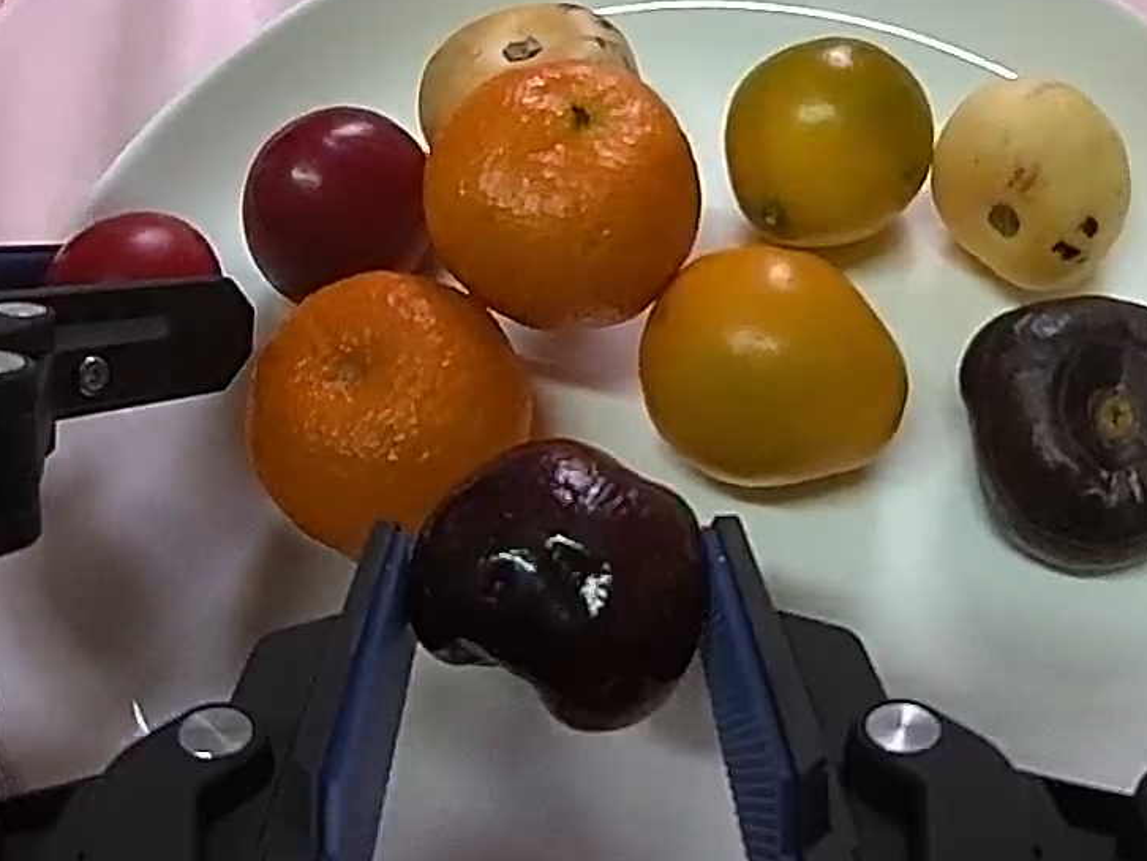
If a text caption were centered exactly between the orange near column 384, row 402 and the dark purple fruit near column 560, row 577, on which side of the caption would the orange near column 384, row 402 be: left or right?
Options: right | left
left
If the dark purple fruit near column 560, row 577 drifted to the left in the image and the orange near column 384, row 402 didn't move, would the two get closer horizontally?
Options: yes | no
yes
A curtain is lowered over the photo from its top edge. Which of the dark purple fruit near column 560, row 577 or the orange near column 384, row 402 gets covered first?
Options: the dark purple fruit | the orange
the orange
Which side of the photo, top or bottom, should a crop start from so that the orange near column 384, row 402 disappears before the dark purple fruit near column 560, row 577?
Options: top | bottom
top
